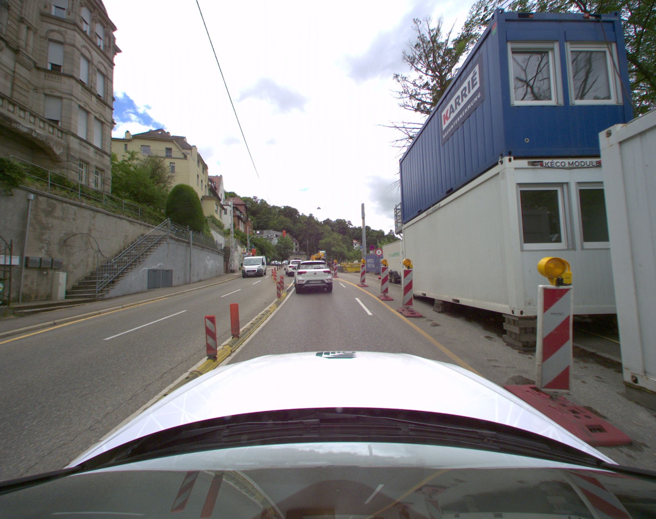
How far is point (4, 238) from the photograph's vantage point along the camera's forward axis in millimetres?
8489

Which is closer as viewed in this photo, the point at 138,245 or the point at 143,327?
the point at 143,327

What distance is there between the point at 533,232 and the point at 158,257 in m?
17.7

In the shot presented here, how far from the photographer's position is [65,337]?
5628mm

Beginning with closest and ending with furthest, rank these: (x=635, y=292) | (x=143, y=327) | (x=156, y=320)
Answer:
(x=635, y=292)
(x=143, y=327)
(x=156, y=320)

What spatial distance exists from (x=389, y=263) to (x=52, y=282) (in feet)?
53.8

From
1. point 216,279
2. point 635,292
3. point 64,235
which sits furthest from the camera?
point 216,279

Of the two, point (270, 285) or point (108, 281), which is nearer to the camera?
point (108, 281)

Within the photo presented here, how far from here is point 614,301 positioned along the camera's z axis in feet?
9.06

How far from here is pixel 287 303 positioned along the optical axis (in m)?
8.94

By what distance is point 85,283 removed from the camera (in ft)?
37.0

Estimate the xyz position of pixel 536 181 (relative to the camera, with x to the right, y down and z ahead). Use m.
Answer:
(3.72, -1.37, 4.49)

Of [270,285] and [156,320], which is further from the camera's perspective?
[270,285]

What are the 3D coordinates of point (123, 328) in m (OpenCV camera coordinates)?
(-5.34, 1.76, 6.26)

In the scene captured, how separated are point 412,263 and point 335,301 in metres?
3.23

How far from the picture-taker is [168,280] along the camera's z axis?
15540 millimetres

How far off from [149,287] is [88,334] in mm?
9237

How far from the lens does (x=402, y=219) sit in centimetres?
1026

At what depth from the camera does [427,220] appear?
7.86m

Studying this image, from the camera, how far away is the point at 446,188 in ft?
21.6

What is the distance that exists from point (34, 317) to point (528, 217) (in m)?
14.6

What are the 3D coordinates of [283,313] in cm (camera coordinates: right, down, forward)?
(-144, 159, 713)

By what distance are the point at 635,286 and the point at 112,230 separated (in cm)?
1834
